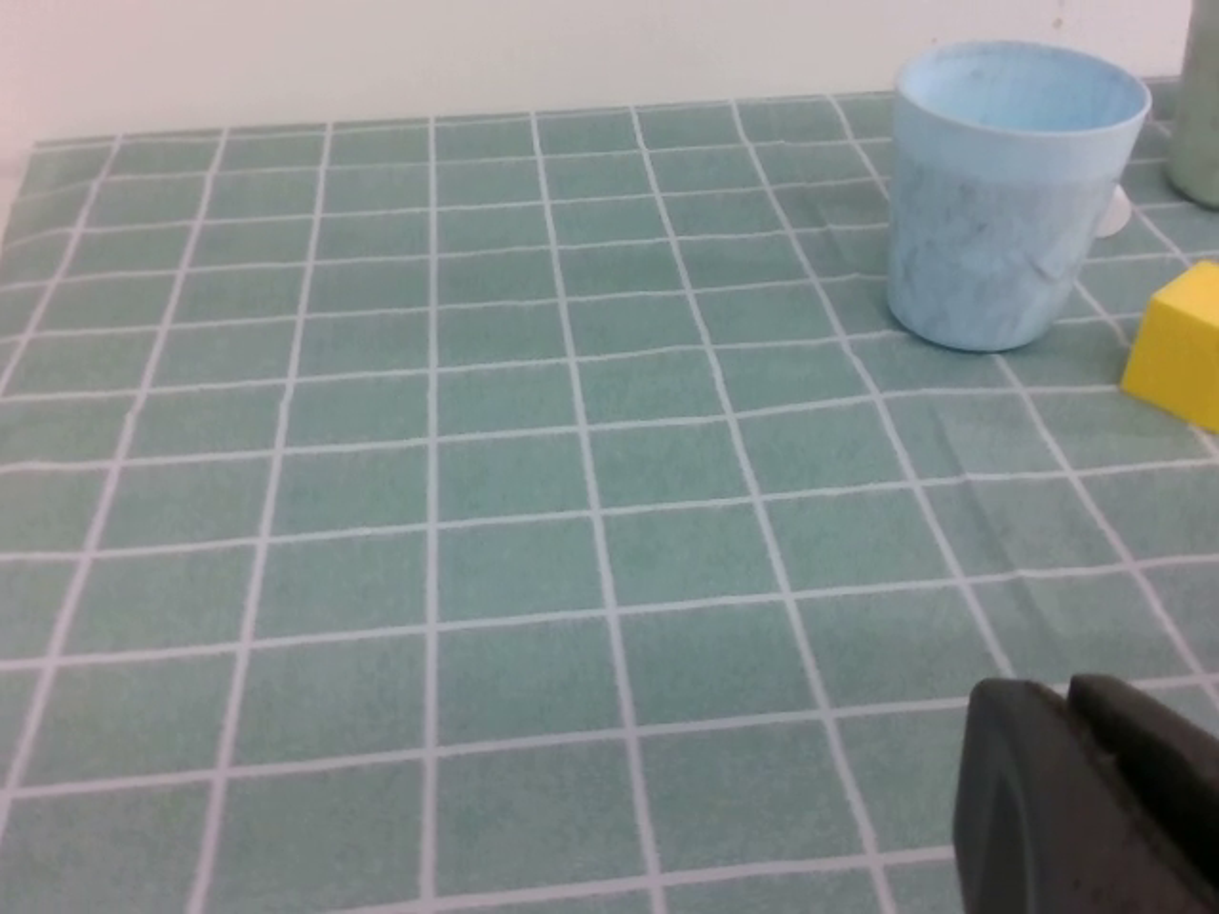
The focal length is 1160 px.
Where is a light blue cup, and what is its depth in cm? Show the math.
Pixel: (1010, 189)
Endpoints: (921, 338), (1045, 47)
Size in the image = sqrt((1045 - 921)^2 + (338 - 47)^2) = 316 px
Actual size: about 10.6 cm
Depth = focal length * actual size / size in the image = 1160 * 10.6 / 316 = 38.9 cm
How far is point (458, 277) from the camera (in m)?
0.453
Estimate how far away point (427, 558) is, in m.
0.329
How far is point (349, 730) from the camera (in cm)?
28.2
